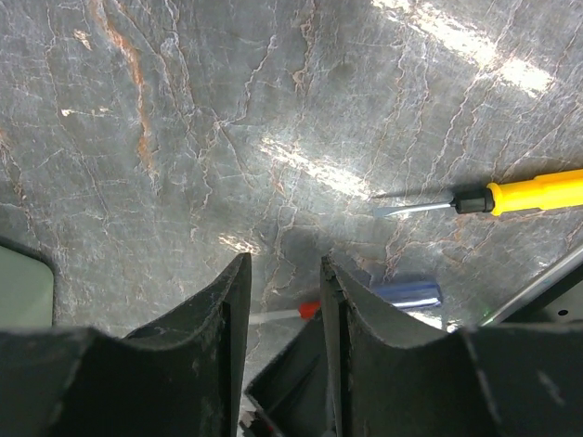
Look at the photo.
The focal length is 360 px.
measured depth of point (213, 60): 19 centimeters
point (224, 194) depth estimate: 24 centimeters
larger camera distance point (133, 324) or point (149, 49): point (133, 324)
point (53, 58) observed depth: 20 centimeters
straight-line distance point (149, 49) to point (133, 324): 25 centimeters
